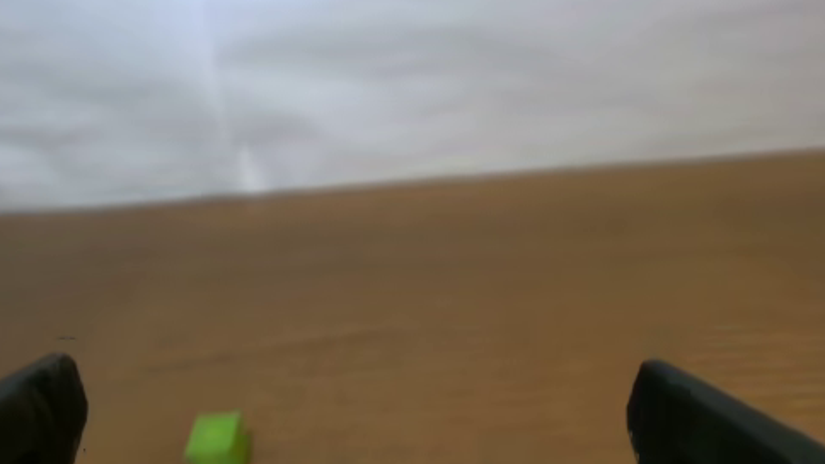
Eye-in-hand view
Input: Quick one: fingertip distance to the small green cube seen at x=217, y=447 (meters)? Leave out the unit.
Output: 0.259
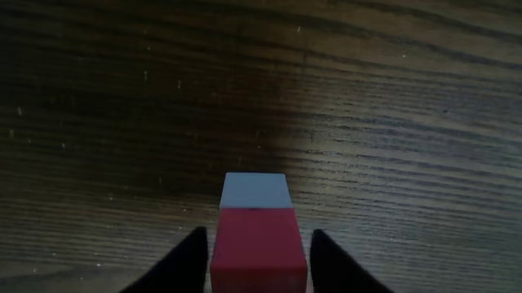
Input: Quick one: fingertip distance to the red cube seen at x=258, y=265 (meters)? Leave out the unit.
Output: 0.031
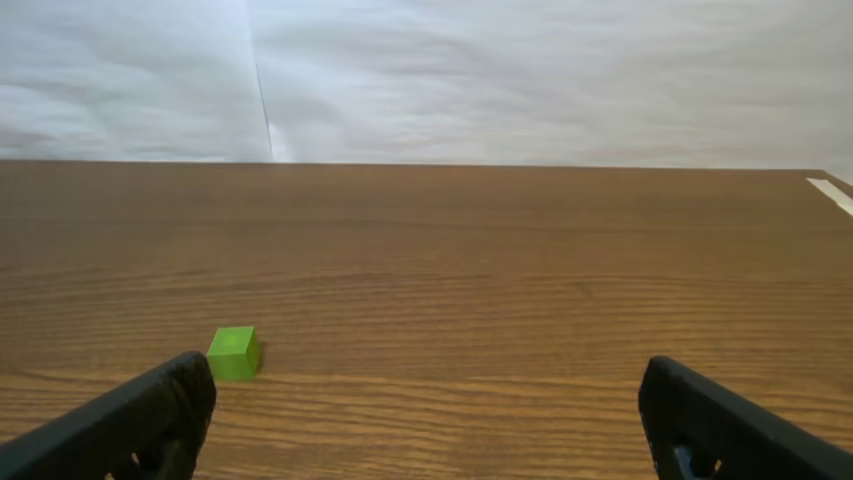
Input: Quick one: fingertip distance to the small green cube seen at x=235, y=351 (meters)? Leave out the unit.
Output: 0.242
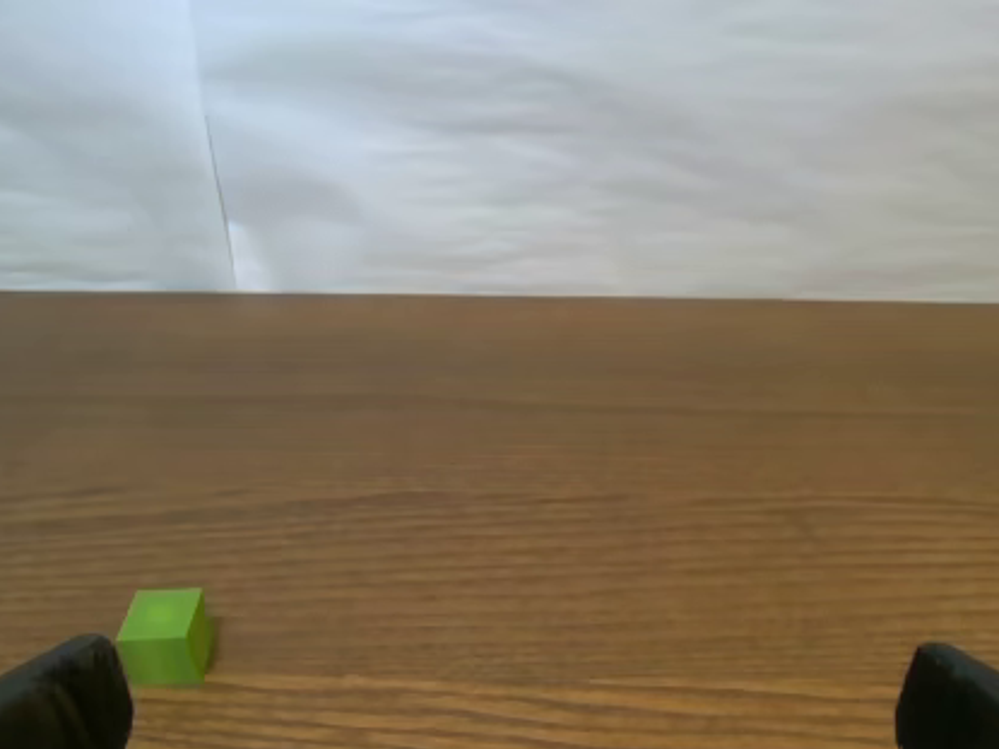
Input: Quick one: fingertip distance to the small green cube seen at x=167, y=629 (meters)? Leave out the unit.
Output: 0.243
